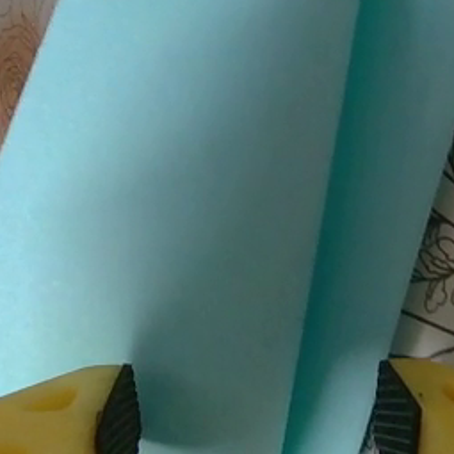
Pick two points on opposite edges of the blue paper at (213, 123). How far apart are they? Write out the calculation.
Actual size ~ 4.3 cm
Endpoints: (25, 90), (332, 144)
Size in the image = sqrt((332 - 25)**2 + (144 - 90)**2) = 312 px
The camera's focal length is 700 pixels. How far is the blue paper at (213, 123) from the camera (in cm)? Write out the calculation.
Depth = focal length * actual size / size in the image = 700 * 4.3 / 312 = 9.6 cm
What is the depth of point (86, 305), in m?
0.10
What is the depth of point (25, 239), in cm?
9.6
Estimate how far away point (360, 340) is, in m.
0.10
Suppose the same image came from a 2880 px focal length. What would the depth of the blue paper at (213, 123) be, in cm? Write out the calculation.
Depth = focal length * actual size / size in the image = 2880 * 4.3 / 312 = 39.7 cm
